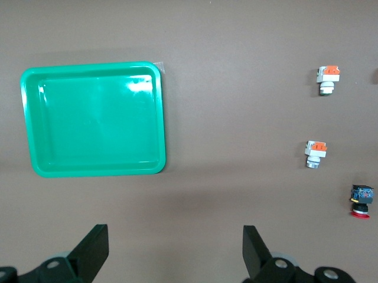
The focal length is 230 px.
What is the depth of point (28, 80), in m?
0.538
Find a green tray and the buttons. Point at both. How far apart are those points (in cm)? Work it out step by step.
Green tray: pixel (94, 118), depth ~ 56.8 cm
Buttons: pixel (314, 153), depth ~ 53.5 cm
Offset in the image plane ~ 53.8 cm
Depth offset = 56.8 - 53.5 = 3.3 cm
Straight-line distance = sqrt(offset in the image plane**2 + depth offset**2) = sqrt(53.8**2 + 3.3**2) = 53.9 cm
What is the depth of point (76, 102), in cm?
56.5
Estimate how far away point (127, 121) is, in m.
0.566
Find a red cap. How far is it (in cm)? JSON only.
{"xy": [361, 201], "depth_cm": 54.2}
